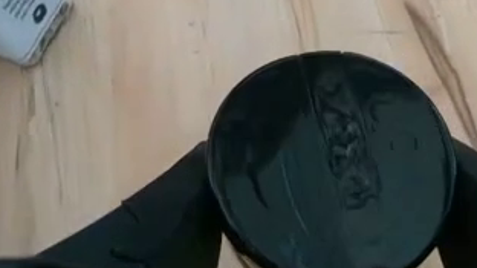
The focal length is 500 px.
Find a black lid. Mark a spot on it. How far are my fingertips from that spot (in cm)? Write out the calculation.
Where the fingertips would meet: pixel (329, 162), depth ~ 11.0 cm
Black lid: pixel (332, 163), depth ~ 8.7 cm
Ahead = object depth - fingertip depth = 8.7 - 11.0 = -2.3 cm
Right of the fingertips ~ -0.2 cm
Down from the fingertips ~ -0.4 cm
Distance = sqrt(ahead**2 + right**2 + down**2) = sqrt((-2.3)**2 + (-0.2)**2 + (-0.4)**2) = 2.3 cm
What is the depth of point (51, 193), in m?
0.212
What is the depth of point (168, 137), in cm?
22.0
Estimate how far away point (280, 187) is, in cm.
8.5
